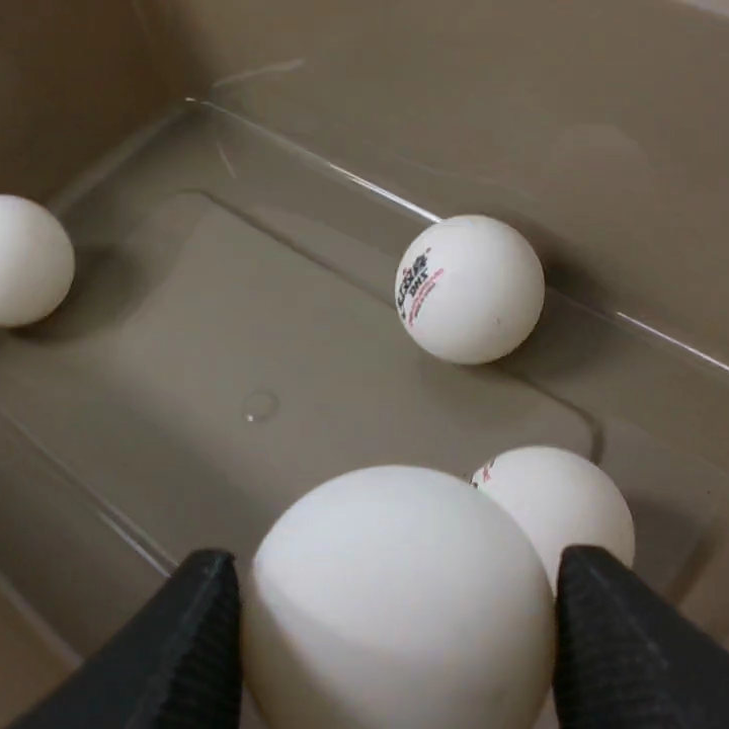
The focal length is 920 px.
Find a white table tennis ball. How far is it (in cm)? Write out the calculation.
Location: (398, 600)
Opposite edges: (244, 597), (552, 597)
Size in pixels = 552 - 244 = 308 px
Physical size ~ 3.6 cm
Distance from the camera = focal length * physical size / size in pixels = 920 * 3.6 / 308 = 10.8 cm
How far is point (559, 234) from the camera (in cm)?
26.6
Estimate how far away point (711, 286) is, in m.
0.242
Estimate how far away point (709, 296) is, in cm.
24.5
